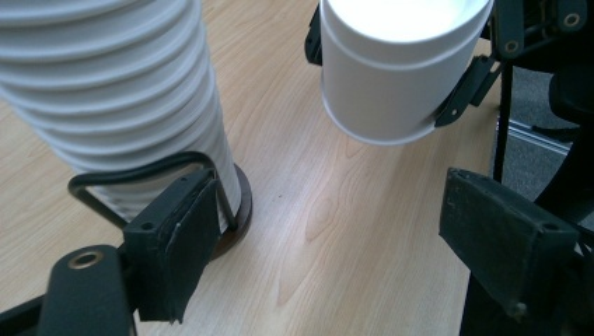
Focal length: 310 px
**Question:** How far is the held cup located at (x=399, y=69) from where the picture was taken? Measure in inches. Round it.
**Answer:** 4

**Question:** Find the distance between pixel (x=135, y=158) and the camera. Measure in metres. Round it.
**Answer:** 0.14

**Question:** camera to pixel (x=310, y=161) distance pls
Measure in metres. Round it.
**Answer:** 0.31

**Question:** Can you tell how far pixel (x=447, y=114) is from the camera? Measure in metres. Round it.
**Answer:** 0.15

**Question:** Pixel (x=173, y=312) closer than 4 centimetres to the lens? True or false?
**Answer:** False.

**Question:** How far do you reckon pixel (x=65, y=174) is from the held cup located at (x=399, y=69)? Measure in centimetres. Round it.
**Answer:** 31

